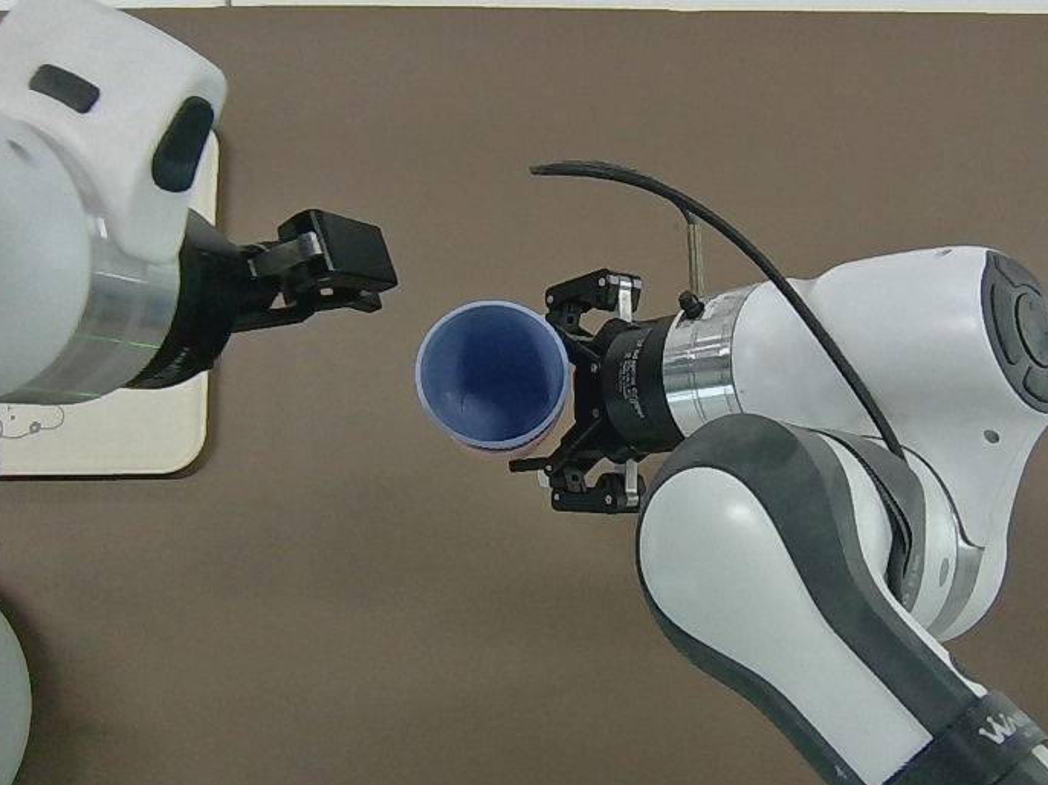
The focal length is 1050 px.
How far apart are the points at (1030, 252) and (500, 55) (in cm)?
48.0
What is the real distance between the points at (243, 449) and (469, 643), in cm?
24.3
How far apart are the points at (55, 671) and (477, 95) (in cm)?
58.3
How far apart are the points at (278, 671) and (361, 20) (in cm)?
55.0
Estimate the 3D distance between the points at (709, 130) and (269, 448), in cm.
45.2
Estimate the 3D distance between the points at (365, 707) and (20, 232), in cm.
64.2
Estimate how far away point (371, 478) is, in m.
0.853
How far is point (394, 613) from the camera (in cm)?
84.5
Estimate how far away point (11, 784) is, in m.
0.802
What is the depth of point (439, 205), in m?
0.883
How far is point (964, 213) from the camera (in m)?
0.882
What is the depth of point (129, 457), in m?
0.848
